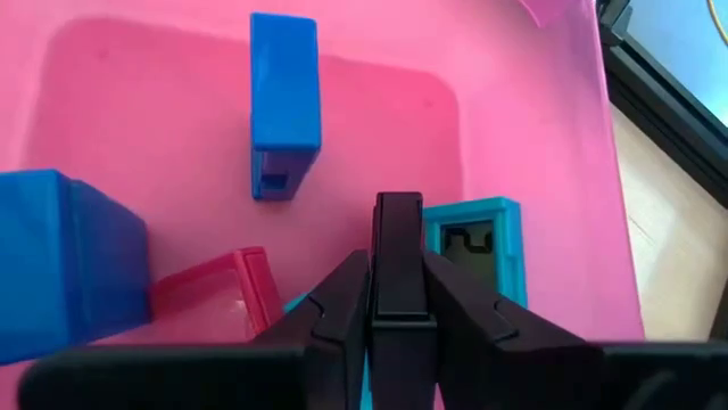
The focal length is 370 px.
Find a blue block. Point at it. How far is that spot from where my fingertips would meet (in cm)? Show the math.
Where the fingertips would meet: at (398, 265), depth ~ 10.9 cm
Blue block: at (284, 49), depth ~ 8.9 cm
Ahead = object depth - fingertip depth = 8.9 - 10.9 = -2.0 cm
Right of the fingertips ~ -2.9 cm
Down from the fingertips ~ -5.5 cm
Straight-line distance = sqrt(ahead**2 + right**2 + down**2) = sqrt((-2.0)**2 + (-2.9)**2 + (-5.5)**2) = 6.5 cm
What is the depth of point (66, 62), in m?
0.133
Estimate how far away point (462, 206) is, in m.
0.136
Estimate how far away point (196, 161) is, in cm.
13.8
